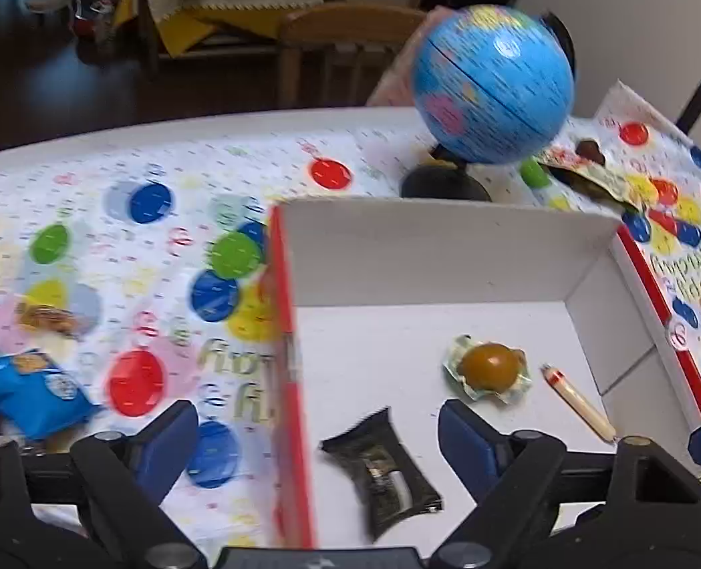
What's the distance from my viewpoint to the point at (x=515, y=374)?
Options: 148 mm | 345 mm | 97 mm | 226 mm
345 mm
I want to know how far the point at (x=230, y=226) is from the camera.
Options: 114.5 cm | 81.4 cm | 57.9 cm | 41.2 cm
41.2 cm
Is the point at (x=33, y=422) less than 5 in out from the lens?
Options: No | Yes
No
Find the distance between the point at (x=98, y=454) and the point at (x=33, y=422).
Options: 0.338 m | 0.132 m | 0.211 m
0.211 m
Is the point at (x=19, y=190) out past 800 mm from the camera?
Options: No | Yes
No
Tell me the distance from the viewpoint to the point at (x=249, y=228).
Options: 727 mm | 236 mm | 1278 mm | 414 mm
414 mm
